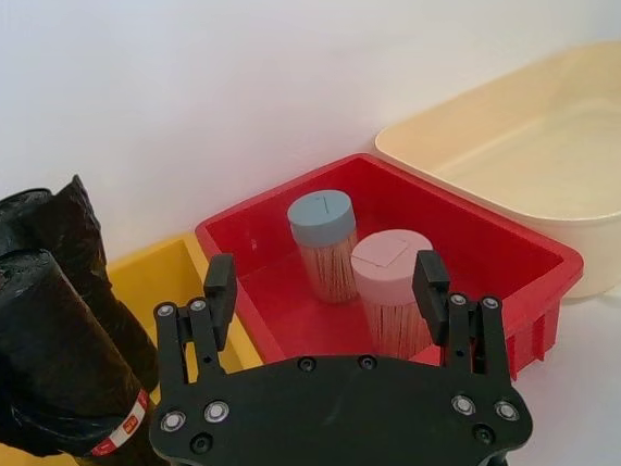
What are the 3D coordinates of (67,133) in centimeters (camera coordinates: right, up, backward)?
(-18.8, 7.8, -33.1)

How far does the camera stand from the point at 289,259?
0.440m

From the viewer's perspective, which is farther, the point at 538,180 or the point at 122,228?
the point at 538,180

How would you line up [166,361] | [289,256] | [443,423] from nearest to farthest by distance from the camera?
1. [443,423]
2. [166,361]
3. [289,256]

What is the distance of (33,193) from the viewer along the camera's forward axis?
10.59 inches

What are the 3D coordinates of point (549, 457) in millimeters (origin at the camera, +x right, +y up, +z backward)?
(136, -128, -242)

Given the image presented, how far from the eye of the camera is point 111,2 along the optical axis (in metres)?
0.317

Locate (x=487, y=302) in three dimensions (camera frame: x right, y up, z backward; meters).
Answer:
(0.062, -0.024, -0.149)

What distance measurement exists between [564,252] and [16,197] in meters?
0.352

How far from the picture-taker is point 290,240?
44.4 centimetres

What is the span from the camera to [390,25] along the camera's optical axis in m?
0.436

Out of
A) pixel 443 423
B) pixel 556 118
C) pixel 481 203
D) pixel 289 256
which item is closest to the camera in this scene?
pixel 443 423

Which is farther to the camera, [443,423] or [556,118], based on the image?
[556,118]

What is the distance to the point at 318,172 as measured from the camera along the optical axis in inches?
17.46

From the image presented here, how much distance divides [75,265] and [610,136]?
577 millimetres

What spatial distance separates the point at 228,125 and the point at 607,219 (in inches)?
12.15

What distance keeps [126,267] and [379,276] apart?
0.230m

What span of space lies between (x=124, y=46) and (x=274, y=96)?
134 mm

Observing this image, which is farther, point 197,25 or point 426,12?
point 426,12

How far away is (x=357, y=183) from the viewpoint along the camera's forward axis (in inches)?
17.89

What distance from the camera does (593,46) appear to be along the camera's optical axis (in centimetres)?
53.0

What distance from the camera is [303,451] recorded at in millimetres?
97

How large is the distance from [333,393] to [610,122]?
582 mm
